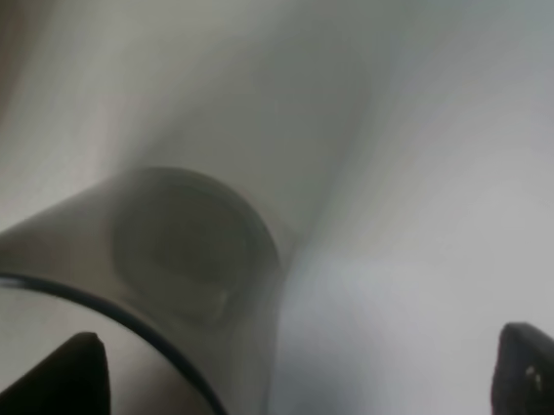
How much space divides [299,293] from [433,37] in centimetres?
8.3

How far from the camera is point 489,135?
16.6 centimetres

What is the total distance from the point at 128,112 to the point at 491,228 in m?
0.111

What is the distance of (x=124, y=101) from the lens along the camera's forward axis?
17.4 centimetres

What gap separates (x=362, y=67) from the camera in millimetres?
165

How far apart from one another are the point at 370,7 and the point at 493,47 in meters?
0.035

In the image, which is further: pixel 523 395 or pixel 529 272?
pixel 529 272

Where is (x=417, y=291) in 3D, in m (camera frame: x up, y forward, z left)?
(-0.025, 0.179, -0.042)

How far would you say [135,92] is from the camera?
17.3 centimetres

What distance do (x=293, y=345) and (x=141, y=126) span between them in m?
0.082

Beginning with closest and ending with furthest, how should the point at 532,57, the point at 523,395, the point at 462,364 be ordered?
the point at 523,395 < the point at 532,57 < the point at 462,364

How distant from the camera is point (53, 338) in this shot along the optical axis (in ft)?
0.635

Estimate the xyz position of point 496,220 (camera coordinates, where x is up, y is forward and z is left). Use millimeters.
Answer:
(-4, 171, -63)

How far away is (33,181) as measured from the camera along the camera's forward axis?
0.183m

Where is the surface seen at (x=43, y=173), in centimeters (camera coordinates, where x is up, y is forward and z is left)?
(1.0, 18.2, 7.1)

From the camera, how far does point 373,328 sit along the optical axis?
183 millimetres

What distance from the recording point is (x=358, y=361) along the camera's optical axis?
18.6 cm

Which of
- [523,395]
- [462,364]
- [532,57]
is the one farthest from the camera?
[462,364]

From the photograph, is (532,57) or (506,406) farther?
(532,57)

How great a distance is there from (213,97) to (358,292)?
0.073 m

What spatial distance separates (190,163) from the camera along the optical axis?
0.177 meters

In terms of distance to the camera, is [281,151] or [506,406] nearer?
[506,406]

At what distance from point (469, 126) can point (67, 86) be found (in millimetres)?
116
